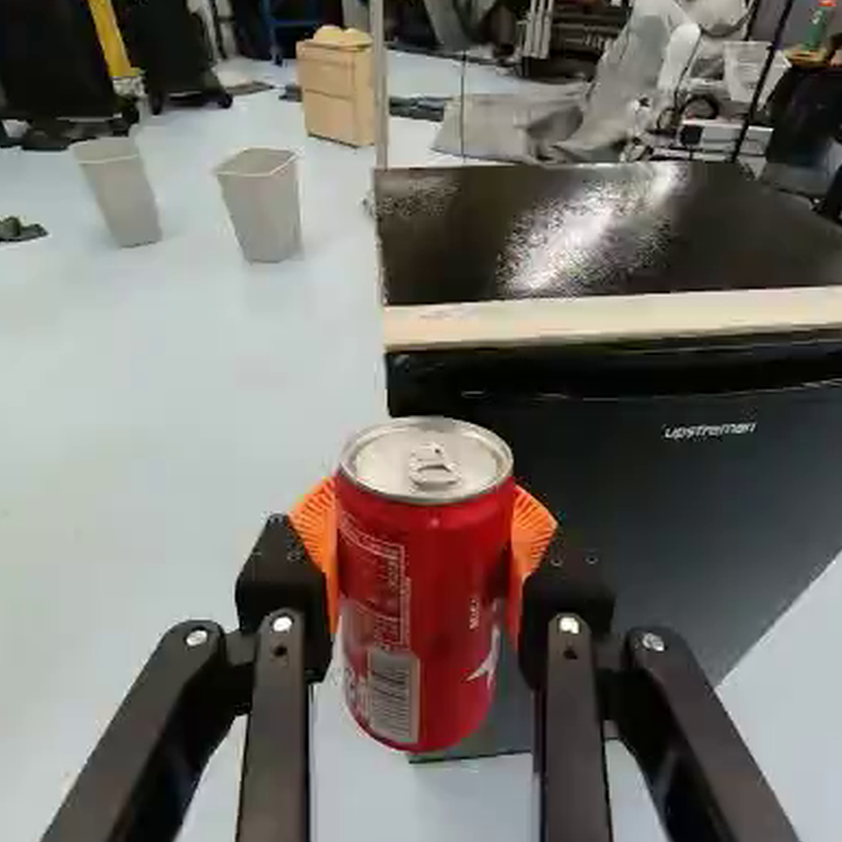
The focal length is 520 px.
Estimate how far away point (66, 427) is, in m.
1.436
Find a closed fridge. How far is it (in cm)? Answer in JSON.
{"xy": [692, 499], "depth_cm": 44.5}
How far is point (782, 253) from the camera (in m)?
0.469
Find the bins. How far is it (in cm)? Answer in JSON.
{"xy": [262, 205], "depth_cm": 201.7}
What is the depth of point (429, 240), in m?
0.494
